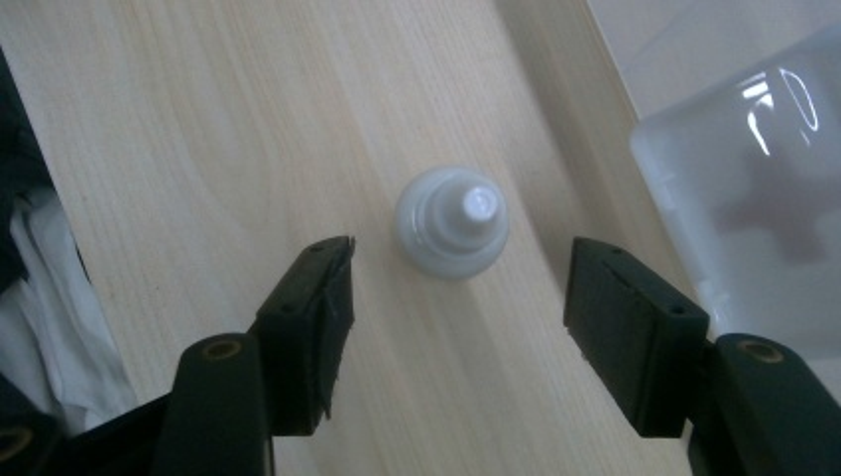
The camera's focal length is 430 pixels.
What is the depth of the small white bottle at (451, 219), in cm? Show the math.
Real size: about 4.0 cm
Edge pixels: (451, 167), (451, 278)
Size in the image = 278 - 167 = 111 px
Depth = focal length * real size / size in the image = 430 * 4.0 / 111 = 15.5 cm
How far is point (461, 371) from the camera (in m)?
0.160
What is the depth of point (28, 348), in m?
0.219
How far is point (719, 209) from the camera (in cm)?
11.0
